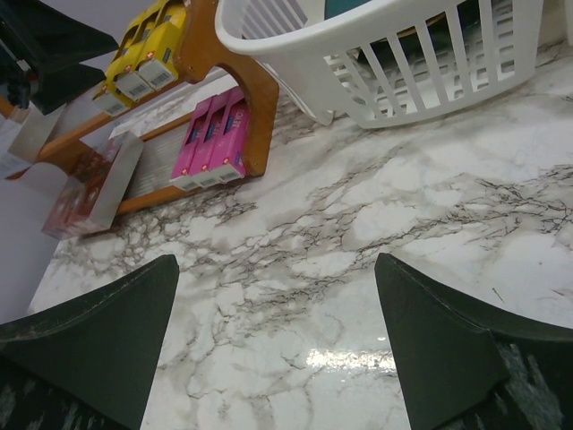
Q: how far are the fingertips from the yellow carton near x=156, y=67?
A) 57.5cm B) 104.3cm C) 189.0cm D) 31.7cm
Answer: D) 31.7cm
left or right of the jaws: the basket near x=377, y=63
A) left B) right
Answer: B) right
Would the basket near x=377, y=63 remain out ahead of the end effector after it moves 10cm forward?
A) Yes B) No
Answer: A) Yes
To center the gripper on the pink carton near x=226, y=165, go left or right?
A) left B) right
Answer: A) left
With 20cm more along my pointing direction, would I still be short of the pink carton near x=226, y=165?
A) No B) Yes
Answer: B) Yes
